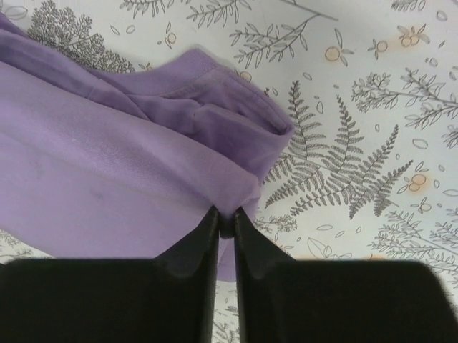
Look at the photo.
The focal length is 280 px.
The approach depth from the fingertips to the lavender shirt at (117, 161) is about 3 cm.
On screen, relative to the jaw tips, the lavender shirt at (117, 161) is higher.
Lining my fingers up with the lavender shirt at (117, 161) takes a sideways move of 6 cm to the left.
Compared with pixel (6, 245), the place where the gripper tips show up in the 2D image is higher.
